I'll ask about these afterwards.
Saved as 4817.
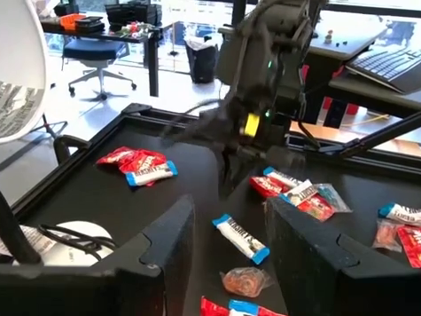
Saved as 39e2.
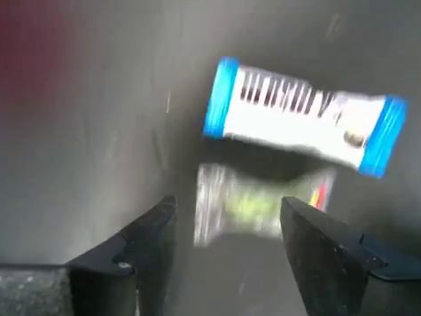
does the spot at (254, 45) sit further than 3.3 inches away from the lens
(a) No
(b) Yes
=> (b) Yes
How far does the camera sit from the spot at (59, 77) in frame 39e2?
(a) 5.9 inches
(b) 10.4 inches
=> (a) 5.9 inches
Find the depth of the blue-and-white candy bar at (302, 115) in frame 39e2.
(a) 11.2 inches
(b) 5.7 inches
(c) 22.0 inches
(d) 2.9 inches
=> (b) 5.7 inches
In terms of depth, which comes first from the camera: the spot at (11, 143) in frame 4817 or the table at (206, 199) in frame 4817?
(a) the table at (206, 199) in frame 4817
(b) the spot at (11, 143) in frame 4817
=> (a) the table at (206, 199) in frame 4817
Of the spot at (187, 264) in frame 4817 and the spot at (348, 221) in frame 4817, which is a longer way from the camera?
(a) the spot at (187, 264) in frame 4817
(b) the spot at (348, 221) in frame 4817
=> (b) the spot at (348, 221) in frame 4817
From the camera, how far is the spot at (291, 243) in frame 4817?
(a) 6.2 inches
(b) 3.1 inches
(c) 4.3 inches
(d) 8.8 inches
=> (b) 3.1 inches
